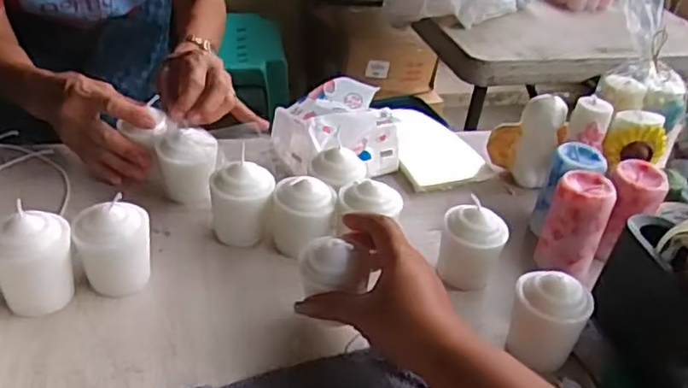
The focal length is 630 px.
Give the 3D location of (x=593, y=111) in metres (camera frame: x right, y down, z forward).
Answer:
(0.262, -0.087, 0.661)

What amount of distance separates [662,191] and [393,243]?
0.299 metres

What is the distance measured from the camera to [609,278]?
520mm

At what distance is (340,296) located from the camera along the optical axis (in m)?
0.455

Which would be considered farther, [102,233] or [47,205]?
[47,205]

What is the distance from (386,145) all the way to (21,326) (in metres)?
0.395

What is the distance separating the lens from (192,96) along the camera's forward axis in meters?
0.630

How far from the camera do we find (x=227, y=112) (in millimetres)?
650

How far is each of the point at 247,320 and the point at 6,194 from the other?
29.1cm

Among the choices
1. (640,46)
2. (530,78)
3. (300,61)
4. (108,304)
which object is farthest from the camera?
(300,61)

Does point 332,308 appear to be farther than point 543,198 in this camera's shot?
No

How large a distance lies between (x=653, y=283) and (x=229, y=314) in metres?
0.329

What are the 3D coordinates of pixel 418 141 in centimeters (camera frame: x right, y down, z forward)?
(8.9, -6.2, 74.7)

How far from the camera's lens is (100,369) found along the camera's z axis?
0.454m

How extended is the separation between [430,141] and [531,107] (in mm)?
124

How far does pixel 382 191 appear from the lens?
559mm

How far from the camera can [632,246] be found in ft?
1.618

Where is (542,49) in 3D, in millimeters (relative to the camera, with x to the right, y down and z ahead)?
(346, -250, 1095)

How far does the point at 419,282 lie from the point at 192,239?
0.804 feet

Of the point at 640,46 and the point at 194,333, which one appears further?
the point at 640,46

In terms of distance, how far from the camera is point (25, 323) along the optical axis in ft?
1.581

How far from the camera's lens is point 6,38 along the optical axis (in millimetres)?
788

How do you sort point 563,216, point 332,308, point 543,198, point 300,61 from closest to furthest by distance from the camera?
point 332,308 → point 563,216 → point 543,198 → point 300,61
